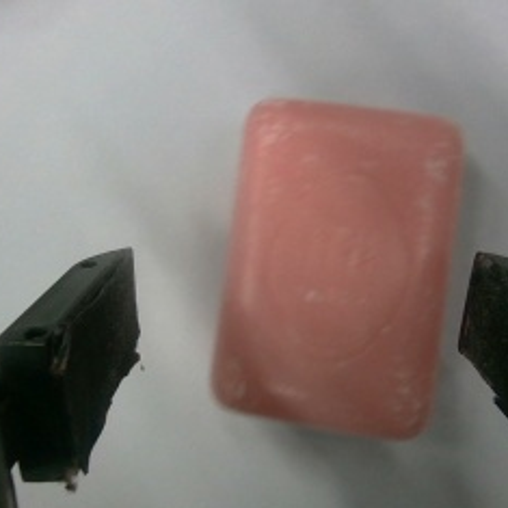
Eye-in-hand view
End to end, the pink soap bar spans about 7 cm.
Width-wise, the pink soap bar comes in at 5 cm.
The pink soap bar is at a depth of 11 cm.
